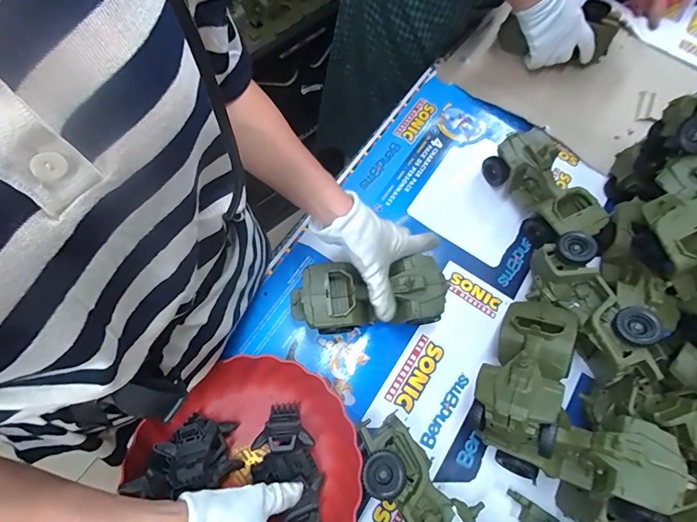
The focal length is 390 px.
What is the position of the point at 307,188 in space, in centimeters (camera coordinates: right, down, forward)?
(-4.3, -7.5, 40.7)

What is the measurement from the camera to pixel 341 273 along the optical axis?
1.556ft

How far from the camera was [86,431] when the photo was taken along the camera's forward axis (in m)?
0.355

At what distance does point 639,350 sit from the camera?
1.406 feet

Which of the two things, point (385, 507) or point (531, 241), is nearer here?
point (385, 507)

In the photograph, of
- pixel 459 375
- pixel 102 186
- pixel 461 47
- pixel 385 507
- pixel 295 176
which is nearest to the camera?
pixel 102 186

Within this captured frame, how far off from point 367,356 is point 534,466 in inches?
8.50

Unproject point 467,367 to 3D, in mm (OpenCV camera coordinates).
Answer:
(154, 138, 512)

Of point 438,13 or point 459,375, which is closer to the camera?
point 459,375

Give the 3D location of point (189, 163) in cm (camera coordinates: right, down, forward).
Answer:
(-9.4, -5.8, 23.3)

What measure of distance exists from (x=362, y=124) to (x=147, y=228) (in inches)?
30.77

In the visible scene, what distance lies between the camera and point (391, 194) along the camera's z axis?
1.969ft

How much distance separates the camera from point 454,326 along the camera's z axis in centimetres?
53.2

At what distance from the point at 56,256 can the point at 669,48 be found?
100.3cm

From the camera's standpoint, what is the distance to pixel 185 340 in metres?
0.354

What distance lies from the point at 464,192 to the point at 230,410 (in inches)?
18.39

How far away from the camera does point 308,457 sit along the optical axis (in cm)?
44.4

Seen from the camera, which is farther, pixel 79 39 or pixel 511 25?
pixel 511 25

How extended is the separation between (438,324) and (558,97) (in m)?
0.481

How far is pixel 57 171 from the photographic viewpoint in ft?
0.541

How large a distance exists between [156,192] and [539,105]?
680 millimetres

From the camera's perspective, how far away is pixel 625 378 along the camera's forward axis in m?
0.453

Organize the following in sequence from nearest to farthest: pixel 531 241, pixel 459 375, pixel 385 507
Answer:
pixel 385 507 < pixel 459 375 < pixel 531 241
